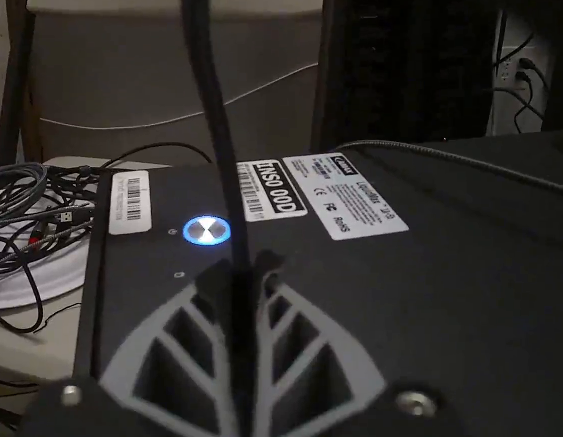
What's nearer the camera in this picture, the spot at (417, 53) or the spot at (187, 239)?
The spot at (187, 239)
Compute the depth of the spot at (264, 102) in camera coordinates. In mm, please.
1045 millimetres
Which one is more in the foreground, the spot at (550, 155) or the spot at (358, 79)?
The spot at (550, 155)
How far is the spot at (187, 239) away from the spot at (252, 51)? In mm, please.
889 millimetres
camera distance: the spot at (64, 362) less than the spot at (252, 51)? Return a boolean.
True
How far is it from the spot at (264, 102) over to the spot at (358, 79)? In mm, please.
207 millimetres
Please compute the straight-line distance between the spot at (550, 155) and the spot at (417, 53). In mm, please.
768 millimetres
